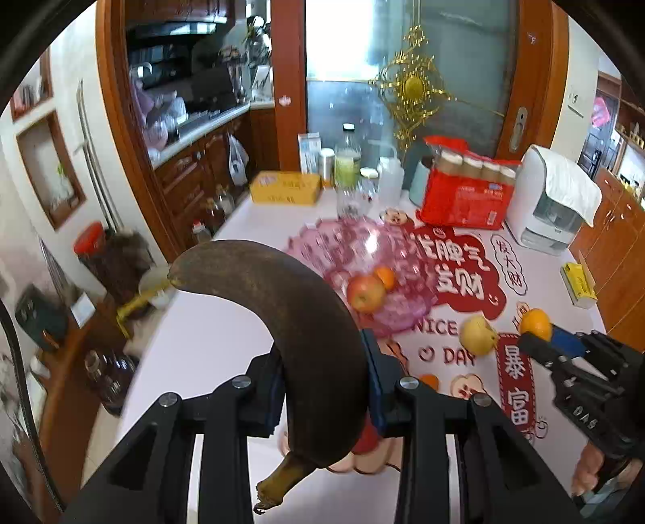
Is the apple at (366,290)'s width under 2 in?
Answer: no
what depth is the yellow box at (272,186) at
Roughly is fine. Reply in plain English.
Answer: I'd estimate 25 in.
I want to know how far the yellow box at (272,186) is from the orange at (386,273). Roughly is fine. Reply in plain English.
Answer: Somewhere around 16 in.
